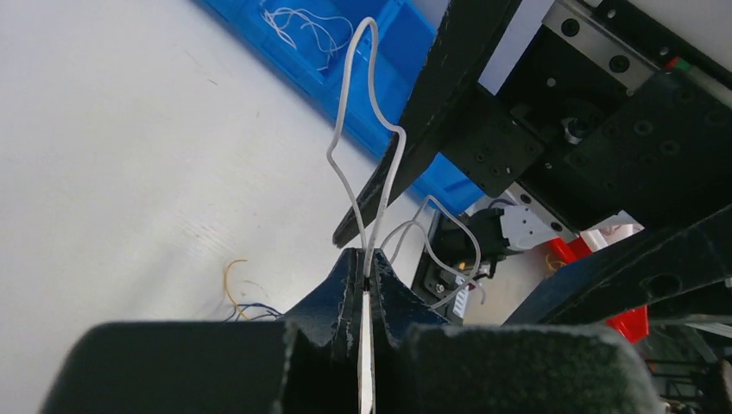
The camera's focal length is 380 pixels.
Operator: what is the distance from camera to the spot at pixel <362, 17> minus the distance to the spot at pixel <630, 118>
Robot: The depth of the spot at pixel <362, 17> exceeds that of the spot at pixel <630, 118> by 55.8 centimeters.
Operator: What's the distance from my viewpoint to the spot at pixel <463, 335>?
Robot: The distance from the camera to the spot at pixel <463, 335> comes out to 3.1 centimeters.
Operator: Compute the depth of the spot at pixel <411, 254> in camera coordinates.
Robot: The z-distance from the camera to the spot at pixel <411, 254> is 63.3 centimeters.
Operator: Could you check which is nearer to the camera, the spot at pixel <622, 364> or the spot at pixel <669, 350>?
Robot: Of the spot at pixel <622, 364> and the spot at pixel <669, 350>, the shallower in depth is the spot at pixel <622, 364>.
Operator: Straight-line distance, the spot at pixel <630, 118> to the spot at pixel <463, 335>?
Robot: Measured in 3D, the distance from the spot at pixel <630, 118> to the spot at pixel <463, 335> is 12.4 centimeters.
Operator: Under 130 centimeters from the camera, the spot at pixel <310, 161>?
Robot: Yes
